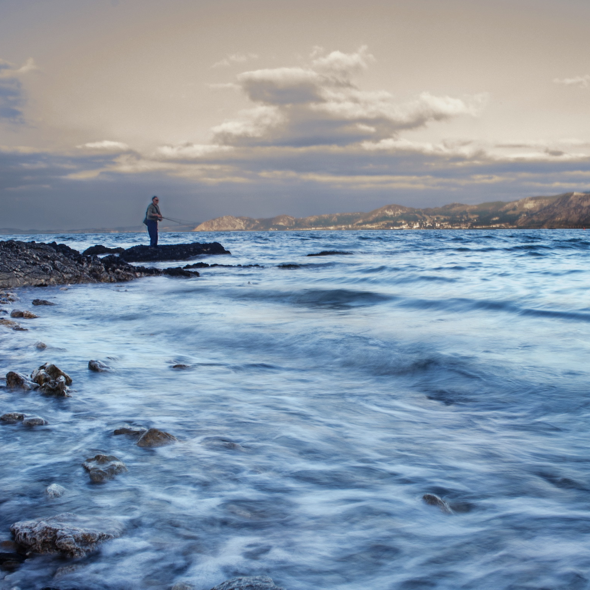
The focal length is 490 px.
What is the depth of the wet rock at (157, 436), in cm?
311.1
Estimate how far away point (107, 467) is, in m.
2.646
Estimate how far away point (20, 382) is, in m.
4.109
